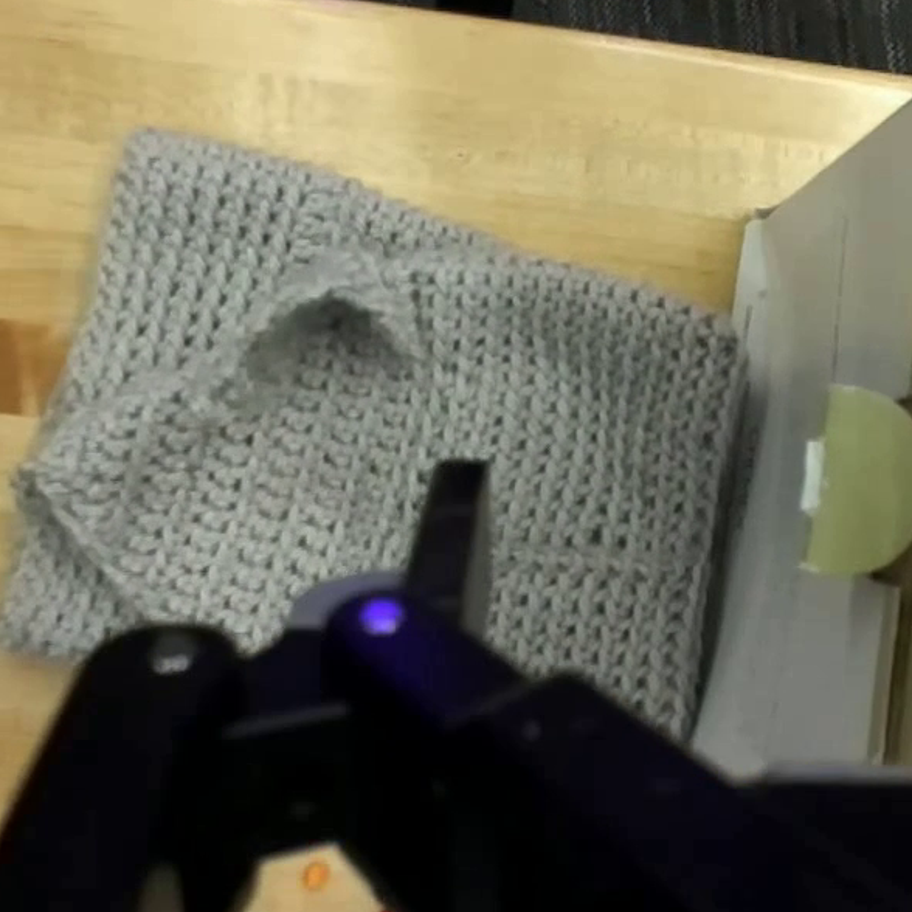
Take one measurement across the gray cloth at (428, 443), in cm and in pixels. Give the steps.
Real size ≈ 18.5 cm
Opposite edges: (54, 388), (730, 489)
Size in the image = √((730 − 54)² + (489 − 388)²) = 684 px
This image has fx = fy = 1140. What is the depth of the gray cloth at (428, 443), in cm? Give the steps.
Distance from the camera = focal length × real size / size in the image = 1140 × 18.5 / 684 = 30.8 cm
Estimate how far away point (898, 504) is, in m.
0.188
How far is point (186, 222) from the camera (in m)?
0.309
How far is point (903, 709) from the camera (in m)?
0.187
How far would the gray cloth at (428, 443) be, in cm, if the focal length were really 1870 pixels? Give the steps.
Distance from the camera = focal length × real size / size in the image = 1870 × 18.5 / 684 = 50.6 cm
